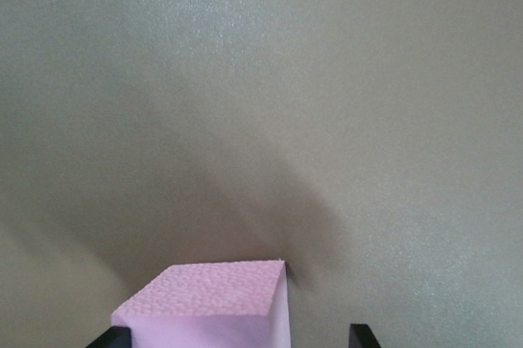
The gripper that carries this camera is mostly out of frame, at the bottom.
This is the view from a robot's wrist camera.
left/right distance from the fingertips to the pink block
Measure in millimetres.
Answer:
Left: 10 millimeters.
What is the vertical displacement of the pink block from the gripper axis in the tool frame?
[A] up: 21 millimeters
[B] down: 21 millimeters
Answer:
[A]
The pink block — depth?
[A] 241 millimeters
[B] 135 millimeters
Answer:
[B]
